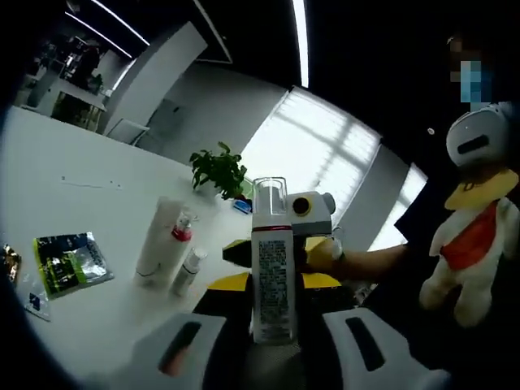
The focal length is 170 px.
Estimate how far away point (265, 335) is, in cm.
8.4
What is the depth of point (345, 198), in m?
2.317
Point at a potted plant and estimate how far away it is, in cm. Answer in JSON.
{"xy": [219, 171], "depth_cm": 94.9}
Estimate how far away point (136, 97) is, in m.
1.790
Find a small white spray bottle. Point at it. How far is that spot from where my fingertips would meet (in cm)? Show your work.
Where the fingertips would meet: pixel (260, 260), depth ≈ 12.4 cm
Small white spray bottle: pixel (271, 236), depth ≈ 10.4 cm
Forward = object depth − fingertip depth = 10.4 − 12.4 = -2.0 cm
Right of the fingertips ≈ 0.8 cm
Down from the fingertips ≈ -2.5 cm
Straight-line distance = √(forward² + right² + down²) = √((-2.0)² + 0.8² + (-2.5)²) = 3.3 cm
